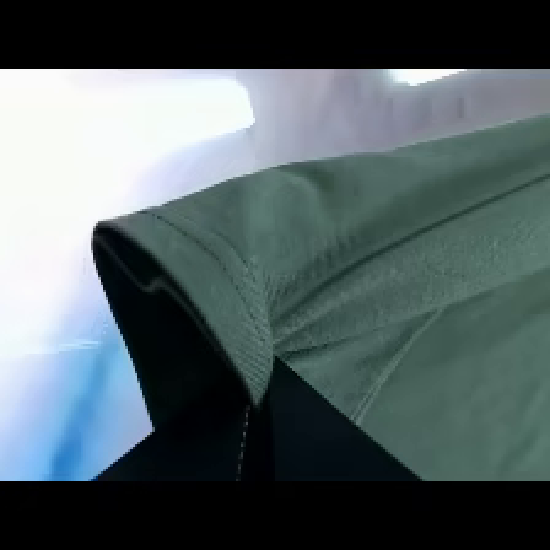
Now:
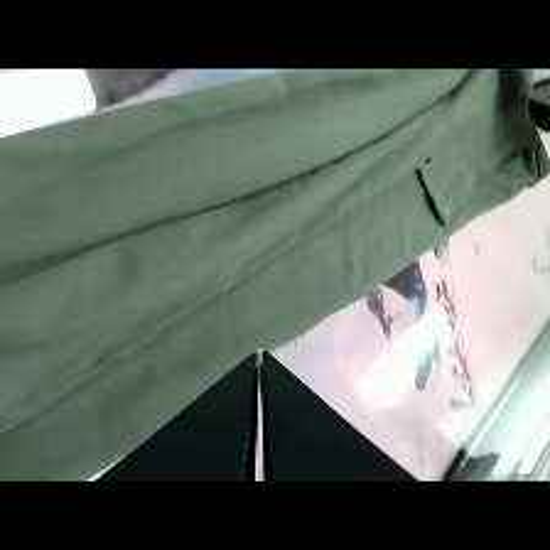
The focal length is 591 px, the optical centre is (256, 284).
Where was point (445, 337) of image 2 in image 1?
out of view
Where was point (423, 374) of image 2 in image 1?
out of view
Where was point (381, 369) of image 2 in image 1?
out of view
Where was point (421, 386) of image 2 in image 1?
out of view
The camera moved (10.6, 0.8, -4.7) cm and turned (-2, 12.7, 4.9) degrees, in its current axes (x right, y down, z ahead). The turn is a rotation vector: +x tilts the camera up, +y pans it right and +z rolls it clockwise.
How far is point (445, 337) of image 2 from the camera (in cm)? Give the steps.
Match in image 1: out of view, so can't triangulate
Estimated depth ≈ 53.8 cm
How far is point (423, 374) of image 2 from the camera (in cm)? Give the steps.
Match in image 1: out of view, so can't triangulate
Estimated depth ≈ 50.9 cm
